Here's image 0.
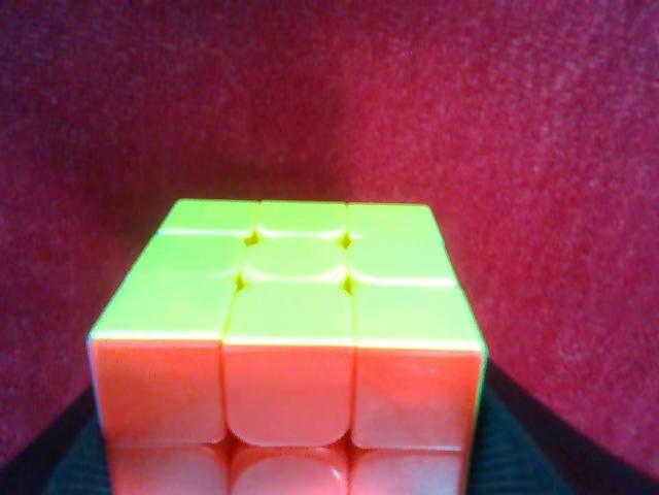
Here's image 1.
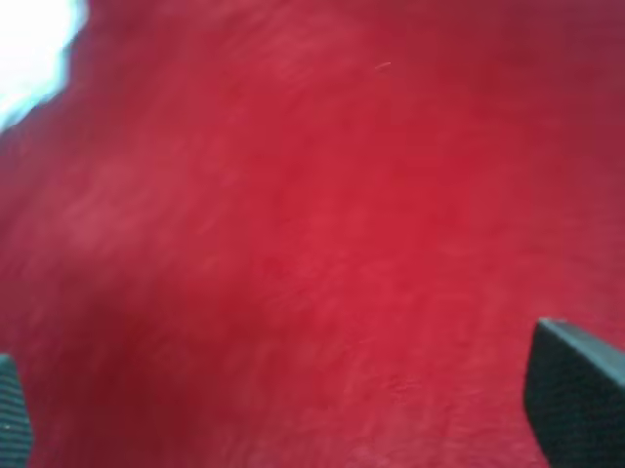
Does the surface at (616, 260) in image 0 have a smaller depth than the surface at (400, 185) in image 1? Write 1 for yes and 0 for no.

1

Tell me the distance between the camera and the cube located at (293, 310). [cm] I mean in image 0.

10.0 cm

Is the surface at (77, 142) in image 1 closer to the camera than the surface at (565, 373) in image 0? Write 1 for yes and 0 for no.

0

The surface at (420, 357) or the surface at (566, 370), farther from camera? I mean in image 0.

The surface at (566, 370)

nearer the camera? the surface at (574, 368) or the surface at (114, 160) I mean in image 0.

The surface at (114, 160)

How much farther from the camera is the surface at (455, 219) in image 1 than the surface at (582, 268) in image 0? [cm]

19.5 cm

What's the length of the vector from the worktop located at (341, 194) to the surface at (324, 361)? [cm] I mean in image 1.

11.1 cm

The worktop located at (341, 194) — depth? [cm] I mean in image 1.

39.4 cm

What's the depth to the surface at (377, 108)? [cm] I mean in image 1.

42.0 cm

